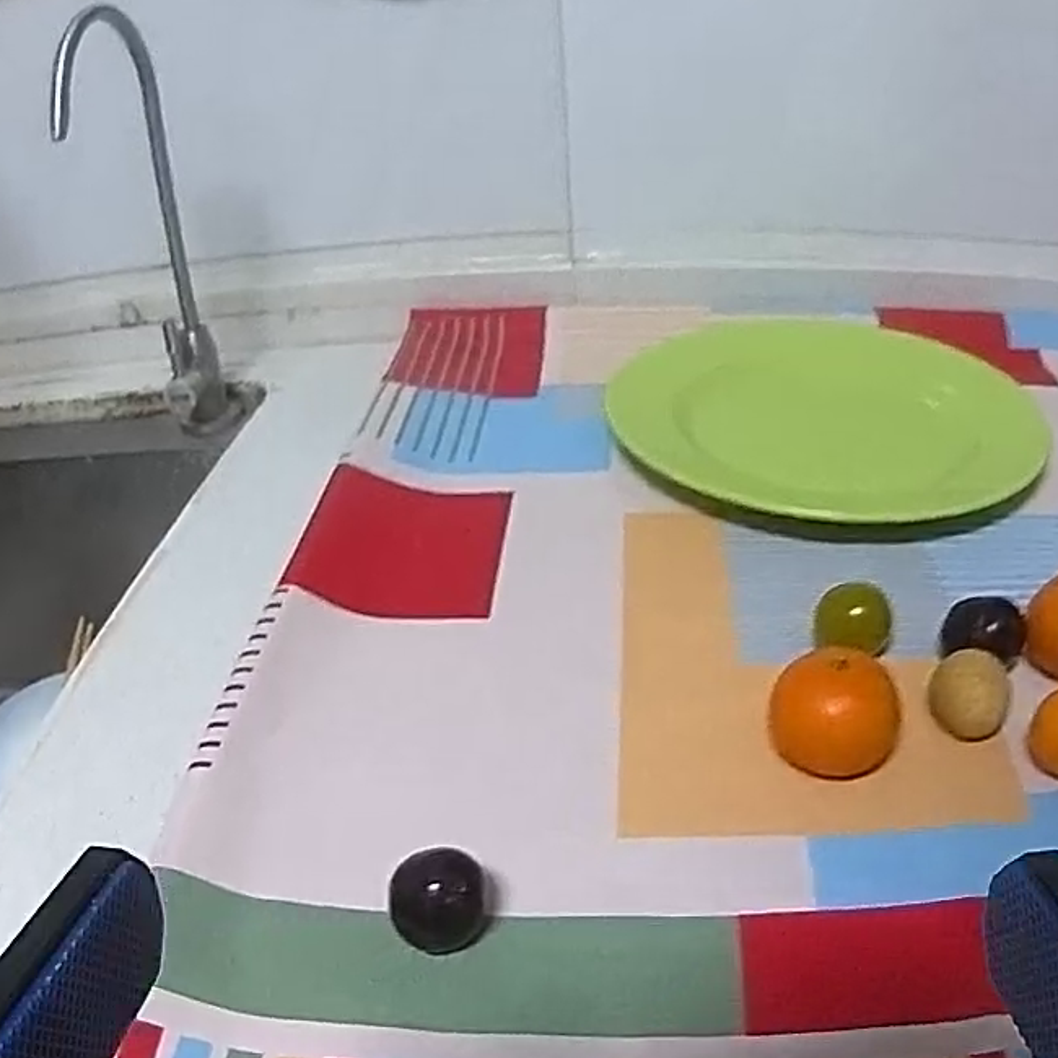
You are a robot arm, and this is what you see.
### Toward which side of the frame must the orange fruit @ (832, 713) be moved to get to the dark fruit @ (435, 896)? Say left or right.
left

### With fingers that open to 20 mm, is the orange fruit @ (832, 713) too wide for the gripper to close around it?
yes

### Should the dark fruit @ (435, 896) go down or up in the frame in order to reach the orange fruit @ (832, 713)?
up

